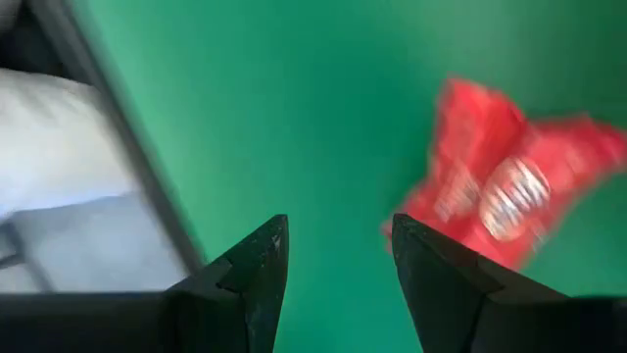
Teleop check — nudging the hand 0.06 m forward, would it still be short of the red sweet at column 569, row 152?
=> Nope
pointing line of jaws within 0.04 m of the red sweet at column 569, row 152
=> Nope
